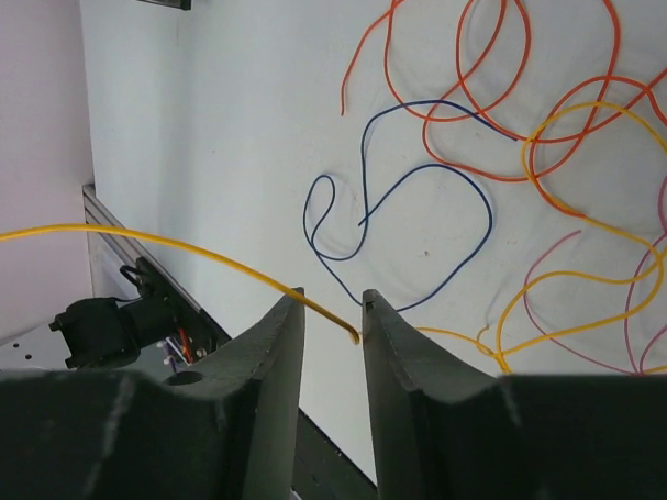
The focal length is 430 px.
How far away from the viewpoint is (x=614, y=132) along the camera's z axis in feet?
0.669

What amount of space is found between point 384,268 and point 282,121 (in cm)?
14.9

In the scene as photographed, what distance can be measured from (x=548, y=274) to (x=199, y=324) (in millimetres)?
440

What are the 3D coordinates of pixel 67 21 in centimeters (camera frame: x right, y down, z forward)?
(-36.3, -31.2, 57.9)

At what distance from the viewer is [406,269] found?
12.34 inches

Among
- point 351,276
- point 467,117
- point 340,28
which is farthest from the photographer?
point 351,276

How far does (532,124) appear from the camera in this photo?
228 millimetres

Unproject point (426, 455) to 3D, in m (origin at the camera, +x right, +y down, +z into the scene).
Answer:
(0.012, 0.026, 0.054)

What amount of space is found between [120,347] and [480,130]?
467mm

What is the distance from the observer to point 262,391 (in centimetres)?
7.0

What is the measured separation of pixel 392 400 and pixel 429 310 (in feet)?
0.805

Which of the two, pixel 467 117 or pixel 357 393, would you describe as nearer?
pixel 467 117

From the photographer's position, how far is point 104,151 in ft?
2.083

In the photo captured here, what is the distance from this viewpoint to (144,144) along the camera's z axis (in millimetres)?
542

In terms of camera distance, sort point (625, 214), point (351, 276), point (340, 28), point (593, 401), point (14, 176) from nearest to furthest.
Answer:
point (593, 401)
point (625, 214)
point (340, 28)
point (351, 276)
point (14, 176)

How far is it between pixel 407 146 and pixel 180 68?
0.933 feet

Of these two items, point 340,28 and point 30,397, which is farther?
point 340,28

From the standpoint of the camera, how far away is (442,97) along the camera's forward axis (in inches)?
10.11

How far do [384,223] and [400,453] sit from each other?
258mm

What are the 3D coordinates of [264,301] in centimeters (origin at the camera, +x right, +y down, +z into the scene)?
(-7.3, 5.4, 45.2)

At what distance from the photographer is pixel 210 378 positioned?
74mm

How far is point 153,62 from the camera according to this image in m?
0.472

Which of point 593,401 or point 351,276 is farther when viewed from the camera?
point 351,276
